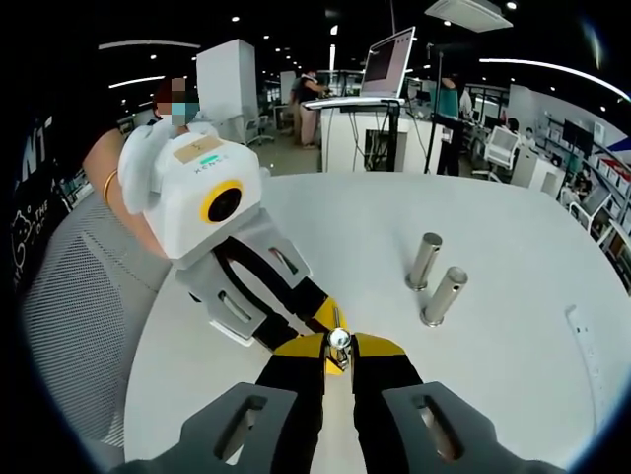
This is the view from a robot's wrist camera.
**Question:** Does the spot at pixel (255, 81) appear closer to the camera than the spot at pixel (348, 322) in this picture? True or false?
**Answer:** false

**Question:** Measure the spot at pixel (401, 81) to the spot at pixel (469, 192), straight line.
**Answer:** 33 cm

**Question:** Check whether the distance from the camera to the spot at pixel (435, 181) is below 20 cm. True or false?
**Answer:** false

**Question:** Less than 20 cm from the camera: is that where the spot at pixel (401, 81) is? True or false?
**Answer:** false

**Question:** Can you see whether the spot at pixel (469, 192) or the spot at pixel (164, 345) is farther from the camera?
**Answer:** the spot at pixel (469, 192)

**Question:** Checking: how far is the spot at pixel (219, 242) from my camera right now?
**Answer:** 12 cm

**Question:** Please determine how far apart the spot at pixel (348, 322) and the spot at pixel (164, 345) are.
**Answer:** 20 cm

